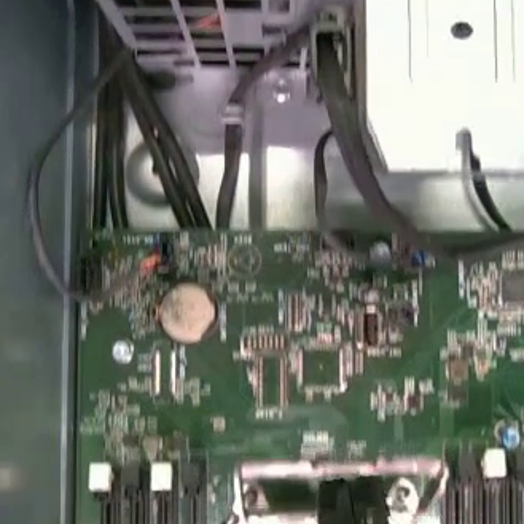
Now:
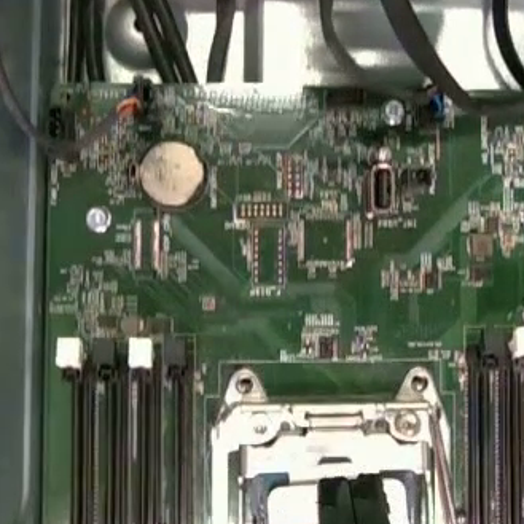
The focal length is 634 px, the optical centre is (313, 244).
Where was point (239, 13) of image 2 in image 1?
[245, 155]
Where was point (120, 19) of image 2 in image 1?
[139, 163]
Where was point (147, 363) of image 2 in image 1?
[166, 486]
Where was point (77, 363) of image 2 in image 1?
[106, 486]
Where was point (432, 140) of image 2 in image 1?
[415, 278]
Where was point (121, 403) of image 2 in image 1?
[144, 514]
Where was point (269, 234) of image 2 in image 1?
[272, 363]
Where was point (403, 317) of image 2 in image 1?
[389, 434]
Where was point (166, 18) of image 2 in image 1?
[180, 164]
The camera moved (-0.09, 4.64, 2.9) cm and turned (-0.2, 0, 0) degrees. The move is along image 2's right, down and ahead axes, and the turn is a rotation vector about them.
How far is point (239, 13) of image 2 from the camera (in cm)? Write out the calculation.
Match in image 1: (245, 155)
Lens distortion: small
Corrected for the turn = (245, 155) rotated by (0.2, 0, 0) degrees = (245, 153)
Shift in y = 153 - 13 = 140 px
Pixels from centre = 153 - 244 = -91 px
Depth = (focal length · move down - pixels from centre · move ahead) / shift = (634 · 4.64 - (-91) · 2.9) / 140 = (2941.76 - (-263.9)) / 140 = 3205.66 / 140 = 22.9 cm
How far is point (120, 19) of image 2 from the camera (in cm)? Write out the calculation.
Match in image 1: (139, 163)
Lens distortion: small
Corrected for the turn = (139, 163) rotated by (0.2, 0, 0) degrees = (139, 161)
Shift in y = 161 - 19 = 142 px
Pixels from centre = 161 - 244 = -83 px
Depth = (focal length · move down - pixels from centre · move ahead) / shift = (634 · 4.64 - (-83) · 2.9) / 142 = (2941.76 - (-240.7)) / 142 = 3182.46 / 142 = 22.4 cm
